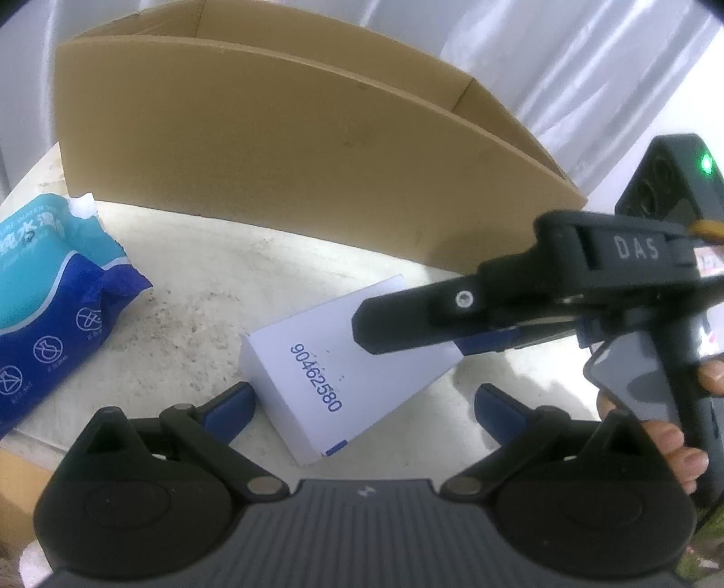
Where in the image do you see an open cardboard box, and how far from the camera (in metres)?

(280, 144), 0.17m

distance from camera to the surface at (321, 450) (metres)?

0.12m

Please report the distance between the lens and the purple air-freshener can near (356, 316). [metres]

No purple air-freshener can in this image

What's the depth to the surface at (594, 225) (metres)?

0.06m

